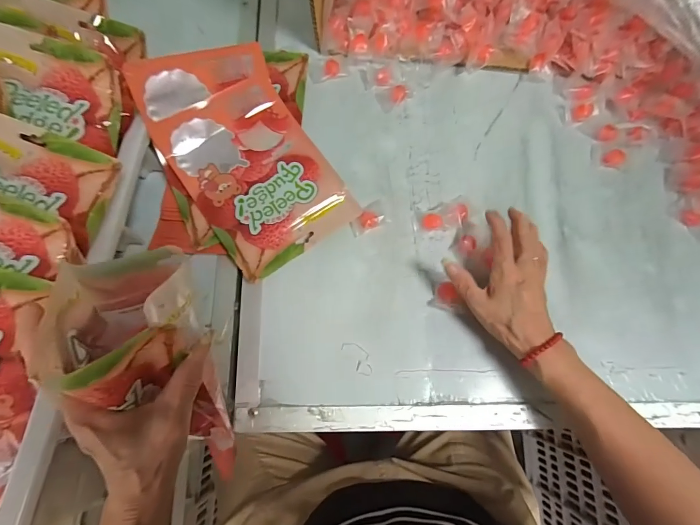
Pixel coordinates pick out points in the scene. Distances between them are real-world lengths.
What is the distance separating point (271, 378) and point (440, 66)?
0.46 m

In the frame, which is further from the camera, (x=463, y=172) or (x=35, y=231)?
(x=463, y=172)

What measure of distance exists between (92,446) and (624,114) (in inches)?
25.90

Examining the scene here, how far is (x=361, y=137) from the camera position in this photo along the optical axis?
0.46 metres

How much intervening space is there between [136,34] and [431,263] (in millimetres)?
399

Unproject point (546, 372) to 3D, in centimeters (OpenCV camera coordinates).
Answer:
(18.1, 10.1, 32.2)

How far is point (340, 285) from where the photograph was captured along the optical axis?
40.4 cm

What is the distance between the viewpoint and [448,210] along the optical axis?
1.390ft

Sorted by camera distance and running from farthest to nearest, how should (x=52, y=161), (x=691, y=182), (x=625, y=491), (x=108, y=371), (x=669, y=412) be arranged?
(x=691, y=182), (x=669, y=412), (x=52, y=161), (x=625, y=491), (x=108, y=371)

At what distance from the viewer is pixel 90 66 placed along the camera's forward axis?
13.04 inches

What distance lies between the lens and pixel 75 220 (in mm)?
327

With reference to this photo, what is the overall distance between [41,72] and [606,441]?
61.2 centimetres

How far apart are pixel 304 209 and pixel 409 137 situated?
17.3 centimetres

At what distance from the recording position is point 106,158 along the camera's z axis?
0.33m

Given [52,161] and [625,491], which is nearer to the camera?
[625,491]

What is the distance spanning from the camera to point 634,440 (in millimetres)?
282

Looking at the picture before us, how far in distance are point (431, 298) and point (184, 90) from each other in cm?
37.0

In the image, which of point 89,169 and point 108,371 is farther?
point 89,169

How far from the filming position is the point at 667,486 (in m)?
0.26

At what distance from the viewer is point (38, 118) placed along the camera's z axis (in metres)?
0.34

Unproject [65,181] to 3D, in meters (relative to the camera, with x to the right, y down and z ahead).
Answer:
(-0.263, -0.074, 0.324)

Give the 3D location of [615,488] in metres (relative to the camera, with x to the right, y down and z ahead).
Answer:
(0.221, 0.189, 0.293)

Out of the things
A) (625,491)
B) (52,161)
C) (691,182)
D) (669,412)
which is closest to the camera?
(625,491)
